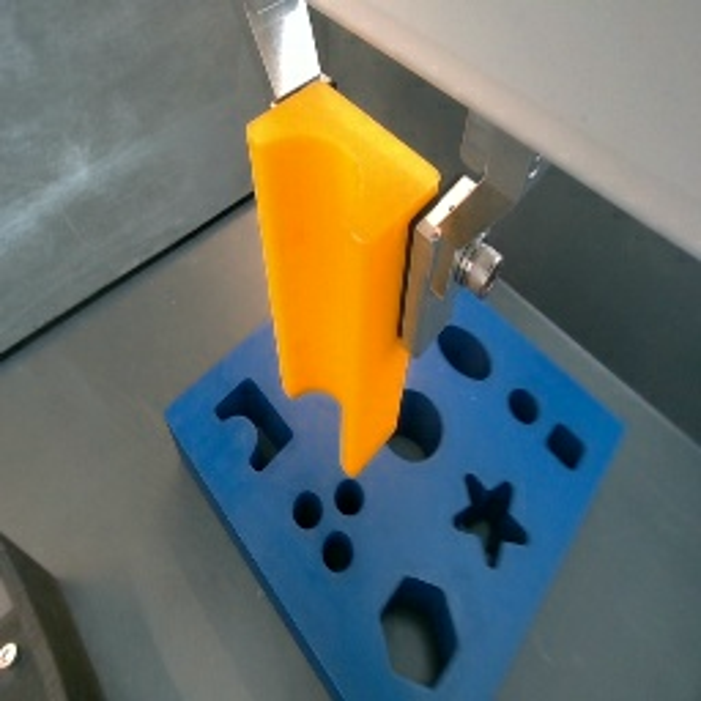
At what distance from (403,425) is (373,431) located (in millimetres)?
174

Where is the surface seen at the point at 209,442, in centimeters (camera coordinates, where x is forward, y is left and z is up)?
(27.9, 8.7, -4.5)

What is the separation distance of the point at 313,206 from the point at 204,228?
1.160 ft

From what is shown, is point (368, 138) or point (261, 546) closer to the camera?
point (368, 138)

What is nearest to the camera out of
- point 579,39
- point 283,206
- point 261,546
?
point 579,39

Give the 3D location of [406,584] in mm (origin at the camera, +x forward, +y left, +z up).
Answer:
(253, -38, -105)

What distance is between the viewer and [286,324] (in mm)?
159

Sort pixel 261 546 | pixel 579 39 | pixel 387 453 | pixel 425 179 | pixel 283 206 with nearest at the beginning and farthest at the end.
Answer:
1. pixel 579 39
2. pixel 425 179
3. pixel 283 206
4. pixel 261 546
5. pixel 387 453

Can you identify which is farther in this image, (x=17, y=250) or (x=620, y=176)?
(x=17, y=250)

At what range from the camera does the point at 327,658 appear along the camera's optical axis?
0.224 meters

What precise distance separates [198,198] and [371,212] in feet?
1.258

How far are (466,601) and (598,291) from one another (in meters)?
0.247

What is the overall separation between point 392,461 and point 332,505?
0.045 m

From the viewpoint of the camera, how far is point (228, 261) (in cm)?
42.7

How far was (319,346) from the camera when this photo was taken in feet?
0.548

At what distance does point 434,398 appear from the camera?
0.302 meters

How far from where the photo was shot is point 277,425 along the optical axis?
0.991 ft

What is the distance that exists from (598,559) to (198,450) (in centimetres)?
28.5

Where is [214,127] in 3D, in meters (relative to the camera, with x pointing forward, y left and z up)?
(0.452, 0.135, 0.178)

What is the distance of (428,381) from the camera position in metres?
0.308

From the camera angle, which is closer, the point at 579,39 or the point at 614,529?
the point at 579,39

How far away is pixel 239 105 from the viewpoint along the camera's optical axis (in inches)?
18.35

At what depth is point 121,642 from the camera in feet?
0.878
